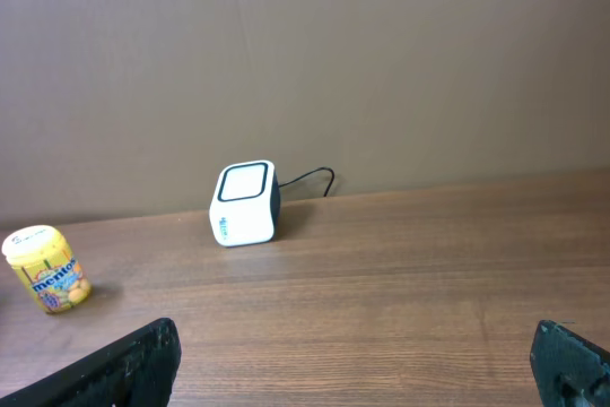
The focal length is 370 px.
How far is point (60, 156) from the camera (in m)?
0.68
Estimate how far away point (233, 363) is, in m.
0.34
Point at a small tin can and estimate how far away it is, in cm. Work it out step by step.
Location: (36, 249)
Edges: (22, 228), (72, 307)
Size in the image = √((72 - 22)² + (307 - 228)²) = 93 px
Actual size ≈ 11.0 cm
Depth = focal length × actual size / size in the image = 370 × 11.0 / 93 = 43.8 cm
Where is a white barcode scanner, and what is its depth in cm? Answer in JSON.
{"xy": [247, 198], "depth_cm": 52.3}
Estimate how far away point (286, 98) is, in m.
0.59
